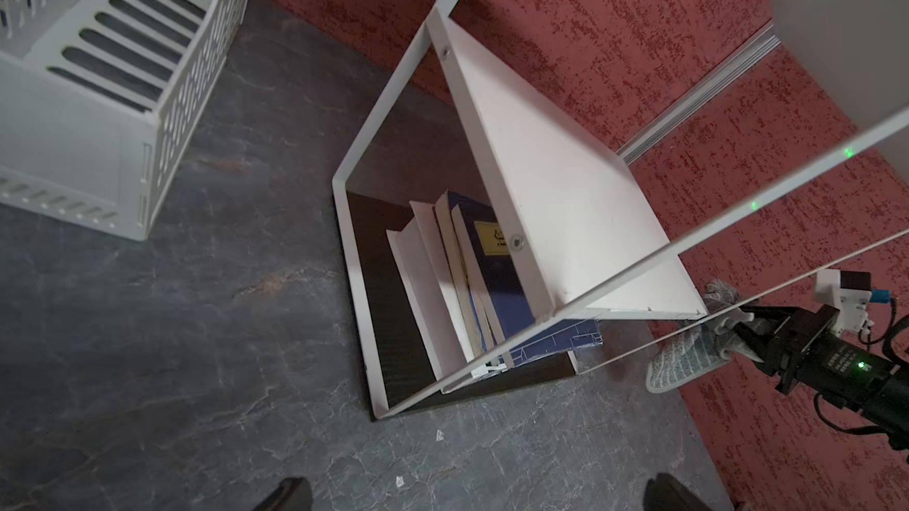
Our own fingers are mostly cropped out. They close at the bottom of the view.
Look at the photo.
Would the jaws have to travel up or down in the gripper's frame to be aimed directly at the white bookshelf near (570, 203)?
up
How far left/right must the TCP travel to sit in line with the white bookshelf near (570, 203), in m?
right by 0.059 meters
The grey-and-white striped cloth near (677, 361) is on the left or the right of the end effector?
right
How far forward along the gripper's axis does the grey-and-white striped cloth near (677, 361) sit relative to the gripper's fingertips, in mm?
306 millimeters
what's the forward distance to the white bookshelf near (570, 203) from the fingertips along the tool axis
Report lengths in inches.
6.4 inches
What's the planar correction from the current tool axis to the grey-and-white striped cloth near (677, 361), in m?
right by 0.261 meters, down by 0.187 meters
